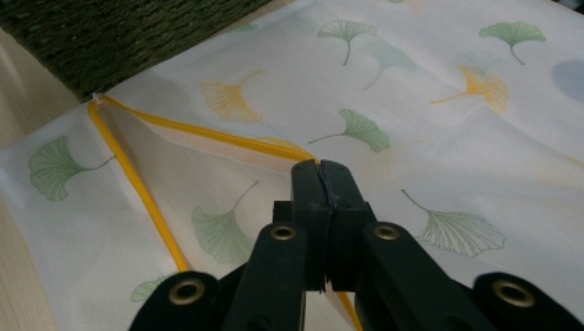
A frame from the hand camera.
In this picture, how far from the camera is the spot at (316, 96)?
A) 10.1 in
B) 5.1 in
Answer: A)
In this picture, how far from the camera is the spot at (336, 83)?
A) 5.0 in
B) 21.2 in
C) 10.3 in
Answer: C)
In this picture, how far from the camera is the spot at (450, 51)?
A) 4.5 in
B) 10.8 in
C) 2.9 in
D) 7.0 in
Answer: B)
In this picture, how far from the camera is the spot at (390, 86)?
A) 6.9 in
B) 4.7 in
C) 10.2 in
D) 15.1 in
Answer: C)
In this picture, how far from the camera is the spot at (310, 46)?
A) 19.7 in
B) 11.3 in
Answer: B)
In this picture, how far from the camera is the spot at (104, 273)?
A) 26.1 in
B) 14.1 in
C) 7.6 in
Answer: C)
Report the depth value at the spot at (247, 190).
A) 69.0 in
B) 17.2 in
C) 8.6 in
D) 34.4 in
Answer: C)
